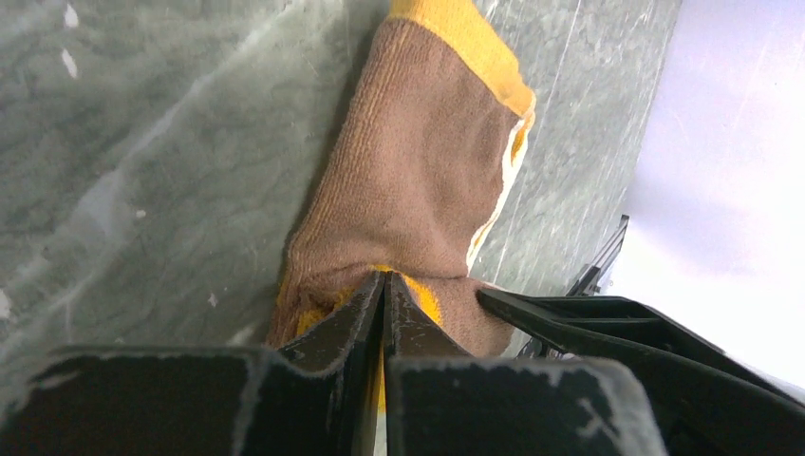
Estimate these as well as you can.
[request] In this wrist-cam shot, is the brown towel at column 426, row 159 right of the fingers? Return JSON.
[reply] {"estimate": true}
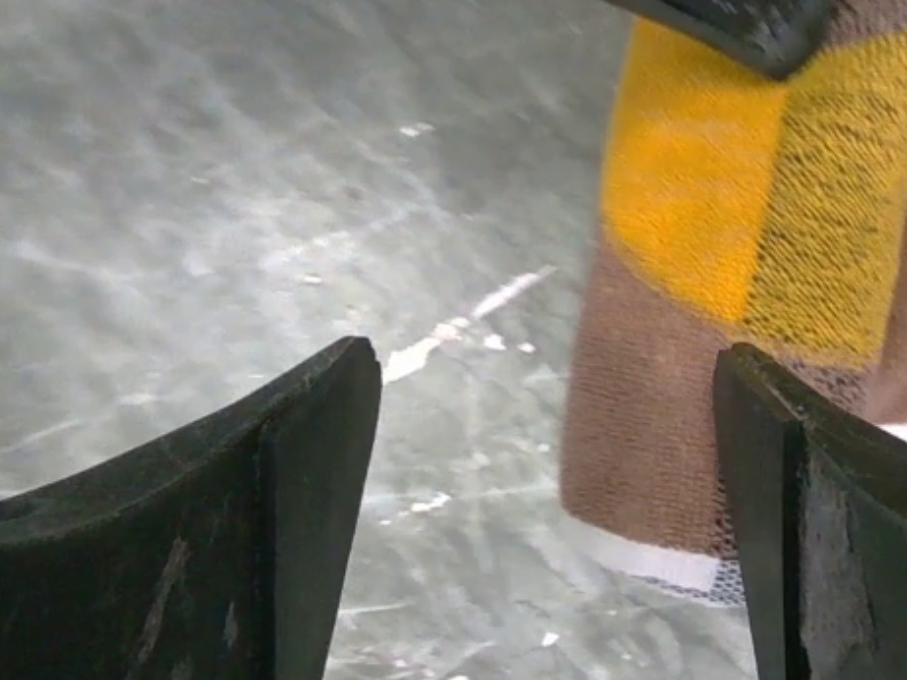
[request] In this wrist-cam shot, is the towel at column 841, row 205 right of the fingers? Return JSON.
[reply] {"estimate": true}
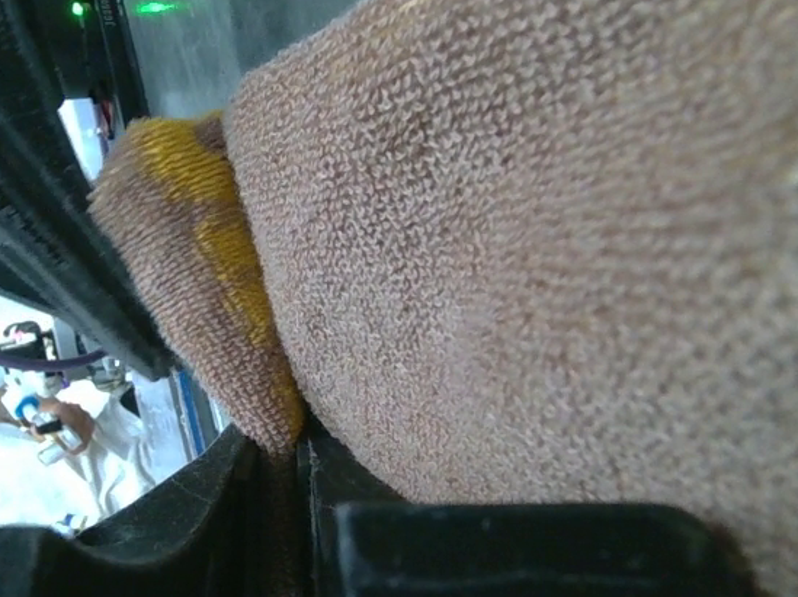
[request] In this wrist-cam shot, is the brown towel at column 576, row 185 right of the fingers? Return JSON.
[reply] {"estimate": true}
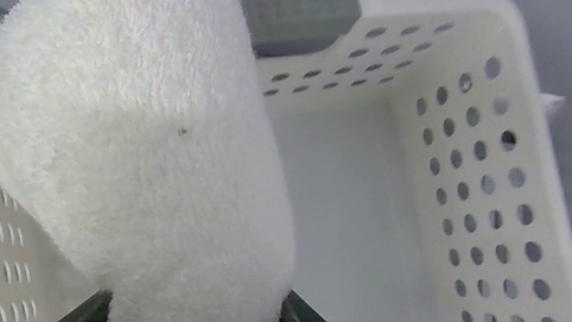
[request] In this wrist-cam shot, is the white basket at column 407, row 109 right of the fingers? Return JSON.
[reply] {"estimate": true}
